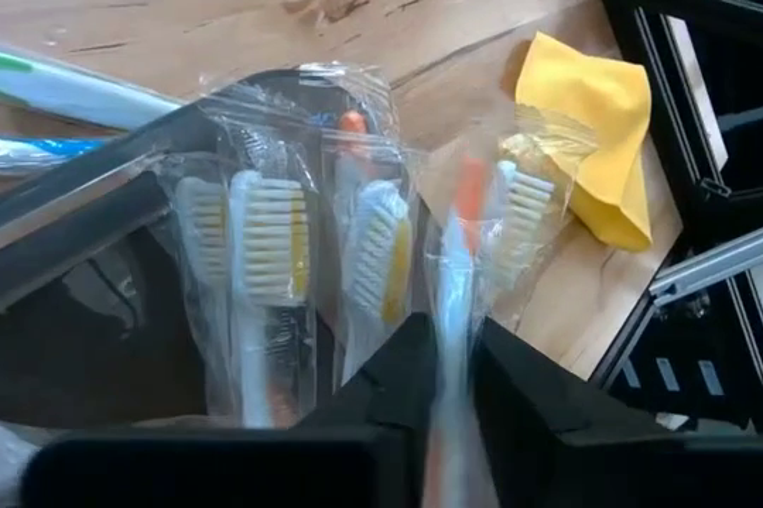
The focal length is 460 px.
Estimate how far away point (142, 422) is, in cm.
14.8
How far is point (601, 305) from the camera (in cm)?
33.3
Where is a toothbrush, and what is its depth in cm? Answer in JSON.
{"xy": [57, 89], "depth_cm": 13.8}
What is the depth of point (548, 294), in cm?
29.4
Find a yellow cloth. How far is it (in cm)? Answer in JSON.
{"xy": [578, 85], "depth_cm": 29.3}
